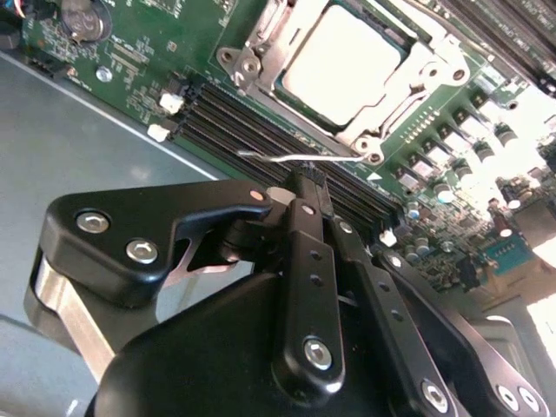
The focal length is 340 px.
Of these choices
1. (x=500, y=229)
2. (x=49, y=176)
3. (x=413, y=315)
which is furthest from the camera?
(x=500, y=229)

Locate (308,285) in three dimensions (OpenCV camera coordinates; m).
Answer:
(0.007, 0.018, 0.080)

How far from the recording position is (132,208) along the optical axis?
8.3cm

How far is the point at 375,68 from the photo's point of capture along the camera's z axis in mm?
152

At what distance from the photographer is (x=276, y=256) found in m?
0.103

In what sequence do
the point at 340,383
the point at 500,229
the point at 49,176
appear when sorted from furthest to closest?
1. the point at 500,229
2. the point at 49,176
3. the point at 340,383

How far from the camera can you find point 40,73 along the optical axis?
0.593ft

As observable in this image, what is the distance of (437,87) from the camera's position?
0.528 ft

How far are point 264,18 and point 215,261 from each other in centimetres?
10.8

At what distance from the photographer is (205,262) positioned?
0.105 meters

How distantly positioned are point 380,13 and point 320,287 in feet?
0.401

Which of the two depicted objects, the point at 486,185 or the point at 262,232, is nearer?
the point at 262,232

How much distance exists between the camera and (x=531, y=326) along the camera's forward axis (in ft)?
0.611

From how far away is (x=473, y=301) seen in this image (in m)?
0.218

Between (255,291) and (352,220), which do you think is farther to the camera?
(352,220)

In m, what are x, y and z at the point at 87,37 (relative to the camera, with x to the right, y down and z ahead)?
(-0.092, -0.082, 0.166)

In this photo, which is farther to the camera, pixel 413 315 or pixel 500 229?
pixel 500 229

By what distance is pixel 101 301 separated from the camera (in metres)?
0.069

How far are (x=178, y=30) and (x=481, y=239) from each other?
8.28 inches

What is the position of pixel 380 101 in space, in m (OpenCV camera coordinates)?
(0.049, -0.050, 0.162)

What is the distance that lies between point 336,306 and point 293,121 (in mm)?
125

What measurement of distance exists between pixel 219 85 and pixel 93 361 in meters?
0.145
